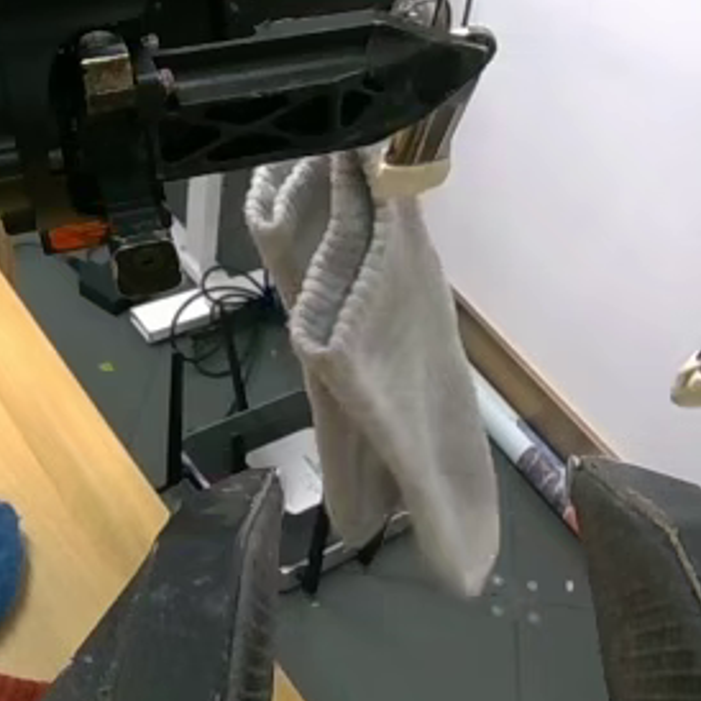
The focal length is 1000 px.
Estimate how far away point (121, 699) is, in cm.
6.7
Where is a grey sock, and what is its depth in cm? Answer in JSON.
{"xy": [377, 385], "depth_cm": 31.3}
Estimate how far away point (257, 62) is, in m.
0.202
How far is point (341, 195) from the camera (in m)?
0.280
